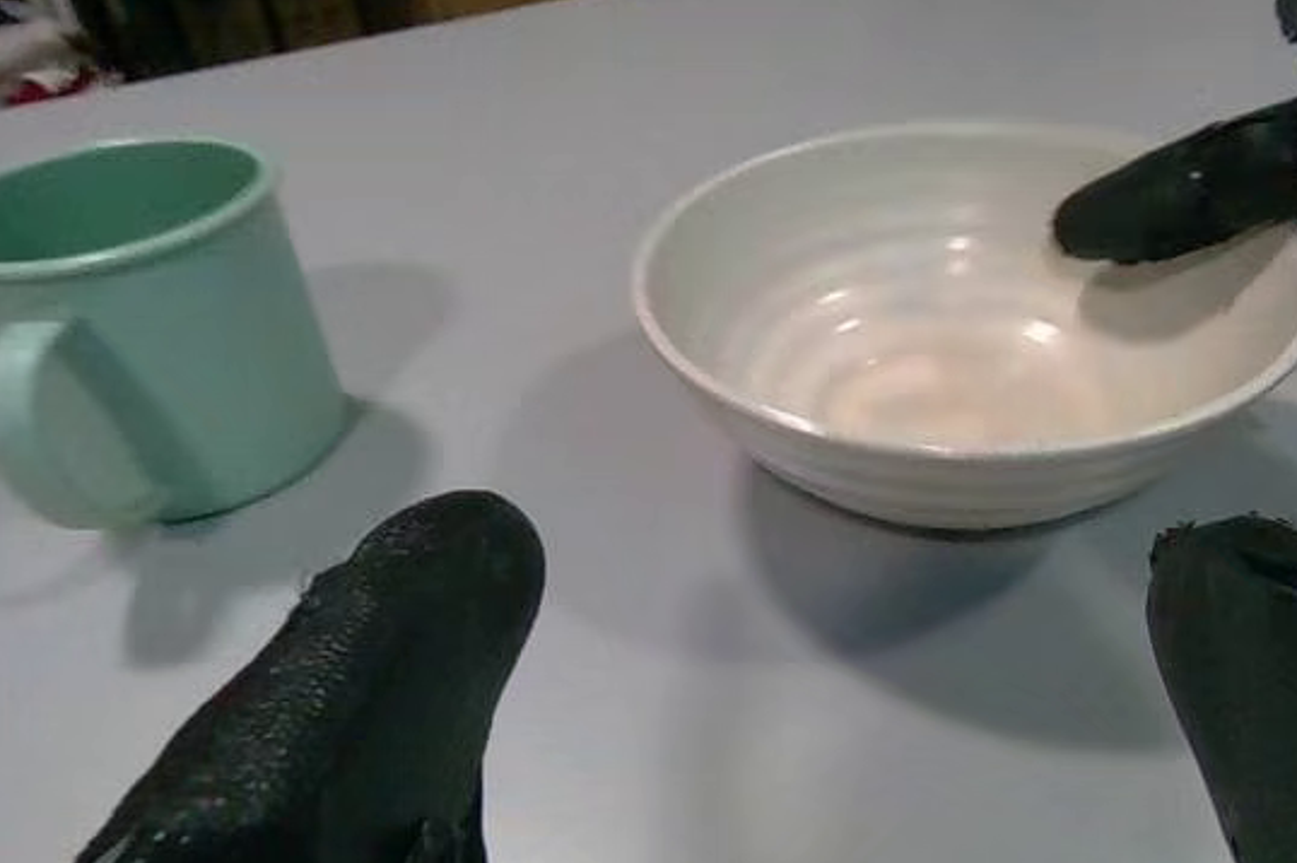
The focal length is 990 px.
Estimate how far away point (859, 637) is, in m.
0.236
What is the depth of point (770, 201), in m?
0.297
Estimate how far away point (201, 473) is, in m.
0.263
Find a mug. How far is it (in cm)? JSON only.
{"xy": [126, 324], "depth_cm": 23.1}
